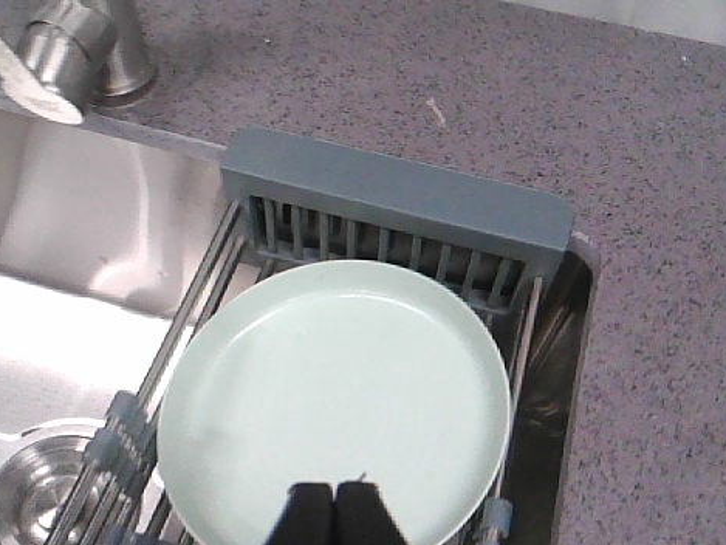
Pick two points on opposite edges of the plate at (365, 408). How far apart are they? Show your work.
Real size ≈ 17.1 cm
Edge pixels: (160, 423), (507, 399)
Apparent size = sqrt((507 - 160)^2 + (423 - 399)^2) = 348 px
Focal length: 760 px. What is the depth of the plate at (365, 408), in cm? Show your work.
Distance = focal length * real size / apparent size = 760 * 17.1 / 348 = 37.3 cm
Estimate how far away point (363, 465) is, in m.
0.370
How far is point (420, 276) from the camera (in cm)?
40.4
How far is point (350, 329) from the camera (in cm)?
40.8
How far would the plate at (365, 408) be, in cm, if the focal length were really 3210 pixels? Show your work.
Distance = focal length * real size / apparent size = 3210 * 17.1 / 348 = 157.7 cm
